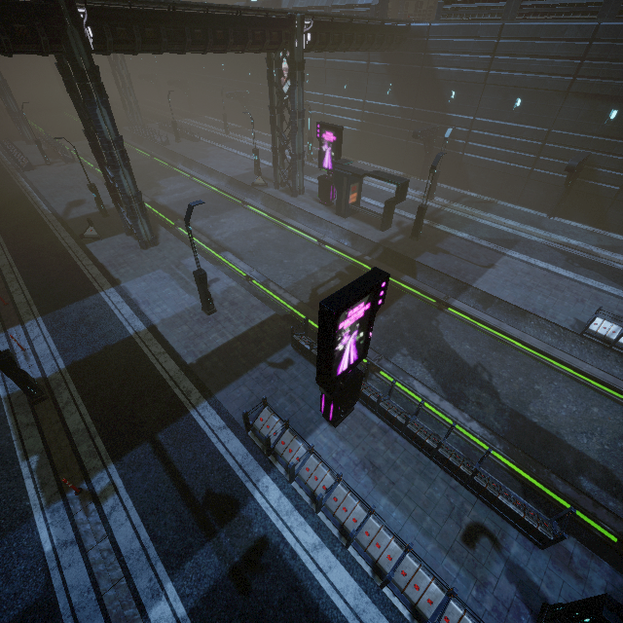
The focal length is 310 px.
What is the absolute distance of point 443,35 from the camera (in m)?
25.9

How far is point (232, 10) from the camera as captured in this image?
19.8 meters

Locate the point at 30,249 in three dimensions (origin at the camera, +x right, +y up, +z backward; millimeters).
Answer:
(-18651, 4105, -20688)

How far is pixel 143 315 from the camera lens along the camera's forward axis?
1603 cm

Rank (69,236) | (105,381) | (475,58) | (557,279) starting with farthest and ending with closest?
(475,58)
(69,236)
(557,279)
(105,381)

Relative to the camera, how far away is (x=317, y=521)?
30.8ft

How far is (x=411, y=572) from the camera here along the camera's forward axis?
8.04m

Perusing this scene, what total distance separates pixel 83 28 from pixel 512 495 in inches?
998

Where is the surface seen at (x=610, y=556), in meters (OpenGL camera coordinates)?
(9.23, -7.55, -9.61)

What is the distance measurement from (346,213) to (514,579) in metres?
22.4

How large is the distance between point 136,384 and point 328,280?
40.5 ft

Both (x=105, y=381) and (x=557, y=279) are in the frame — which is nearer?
(x=105, y=381)

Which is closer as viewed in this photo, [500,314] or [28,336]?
[28,336]

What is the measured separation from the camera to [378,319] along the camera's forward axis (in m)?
17.7

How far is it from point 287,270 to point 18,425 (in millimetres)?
15208

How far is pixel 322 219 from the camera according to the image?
2511 cm

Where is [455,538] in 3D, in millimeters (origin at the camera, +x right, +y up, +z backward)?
(4195, -6641, -9102)

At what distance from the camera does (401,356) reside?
15711 mm

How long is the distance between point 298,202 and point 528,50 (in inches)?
786

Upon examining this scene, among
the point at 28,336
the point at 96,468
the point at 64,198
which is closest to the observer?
the point at 96,468

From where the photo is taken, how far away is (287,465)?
34.1 feet

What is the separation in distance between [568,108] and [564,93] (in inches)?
42.5
